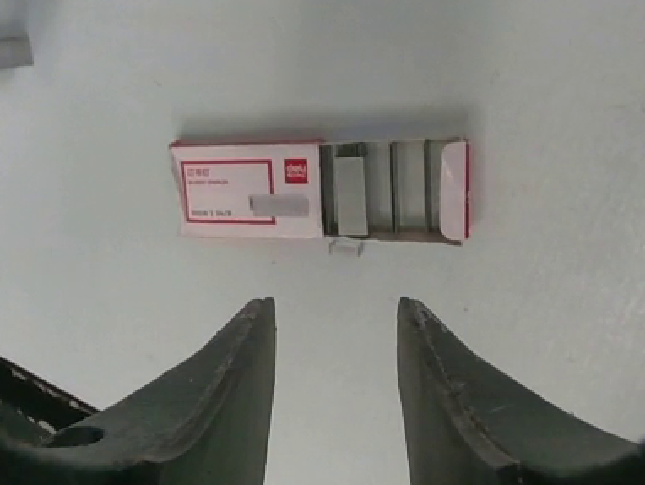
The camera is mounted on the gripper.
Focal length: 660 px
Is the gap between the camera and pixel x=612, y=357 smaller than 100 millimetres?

no

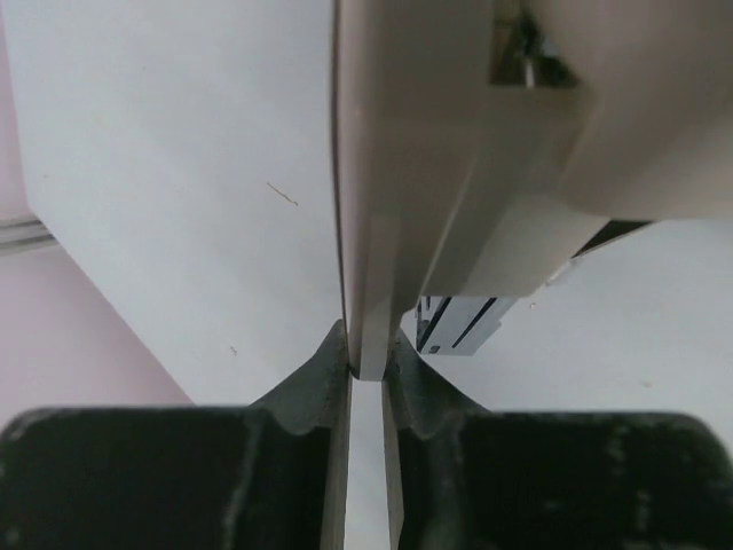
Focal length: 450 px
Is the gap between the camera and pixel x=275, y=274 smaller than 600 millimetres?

yes

